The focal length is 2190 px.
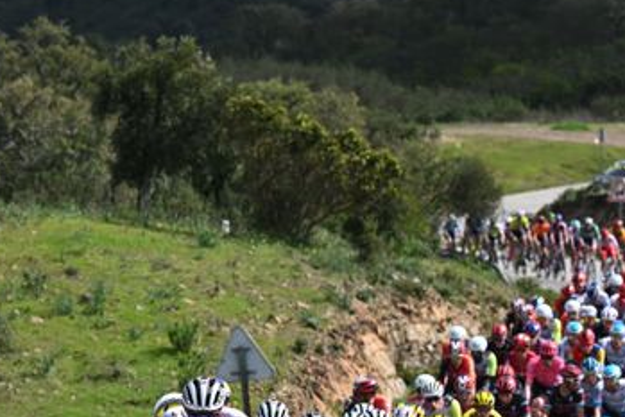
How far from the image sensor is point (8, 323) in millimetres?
33997

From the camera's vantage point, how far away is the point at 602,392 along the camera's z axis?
87.0ft

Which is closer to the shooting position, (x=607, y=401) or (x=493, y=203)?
(x=607, y=401)

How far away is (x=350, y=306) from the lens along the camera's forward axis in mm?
39655

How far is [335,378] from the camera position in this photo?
35.6 metres

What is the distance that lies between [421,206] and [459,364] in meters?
40.9

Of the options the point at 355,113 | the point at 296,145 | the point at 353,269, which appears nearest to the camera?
the point at 353,269

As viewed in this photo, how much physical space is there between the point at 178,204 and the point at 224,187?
6.42 feet

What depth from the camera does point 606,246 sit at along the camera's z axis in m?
49.6

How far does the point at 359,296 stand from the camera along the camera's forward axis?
134ft

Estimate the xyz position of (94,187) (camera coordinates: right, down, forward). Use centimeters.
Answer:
(-621, -61, 6231)

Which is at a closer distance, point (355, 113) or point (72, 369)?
point (72, 369)

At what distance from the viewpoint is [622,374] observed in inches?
1154

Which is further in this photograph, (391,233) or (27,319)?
(391,233)

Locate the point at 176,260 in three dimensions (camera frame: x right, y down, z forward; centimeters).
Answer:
(-249, 95, 4011)

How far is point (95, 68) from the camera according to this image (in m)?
74.6

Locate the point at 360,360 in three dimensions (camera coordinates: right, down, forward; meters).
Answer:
(0.82, 2.59, 37.28)

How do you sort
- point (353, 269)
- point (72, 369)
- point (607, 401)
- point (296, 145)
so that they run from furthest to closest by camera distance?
point (296, 145)
point (353, 269)
point (72, 369)
point (607, 401)

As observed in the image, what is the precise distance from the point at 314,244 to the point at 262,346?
519 inches

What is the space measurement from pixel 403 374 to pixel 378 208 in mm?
15000

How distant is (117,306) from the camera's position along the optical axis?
36.0 meters

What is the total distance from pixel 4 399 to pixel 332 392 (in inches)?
240

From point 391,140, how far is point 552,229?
1778 cm
